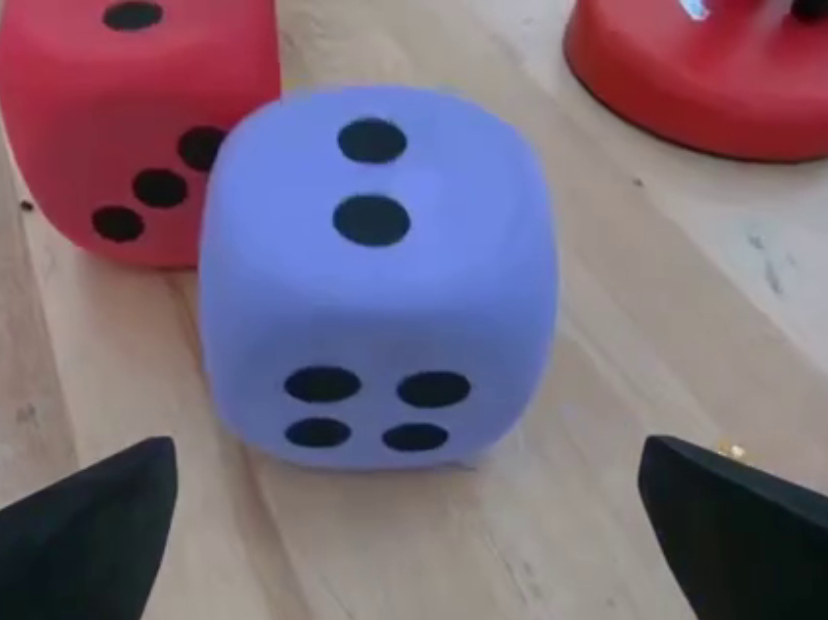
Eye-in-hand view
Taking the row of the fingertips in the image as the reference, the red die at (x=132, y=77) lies above it.
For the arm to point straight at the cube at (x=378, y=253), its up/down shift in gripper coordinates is 29 millimetres up.
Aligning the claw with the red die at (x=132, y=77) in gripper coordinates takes 68 millimetres left and 66 millimetres up.
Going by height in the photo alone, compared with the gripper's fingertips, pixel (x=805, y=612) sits lower.
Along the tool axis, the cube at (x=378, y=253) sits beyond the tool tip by 35 millimetres.
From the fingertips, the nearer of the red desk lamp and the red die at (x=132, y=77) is the red die.
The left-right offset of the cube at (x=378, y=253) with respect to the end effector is 4 millimetres left.
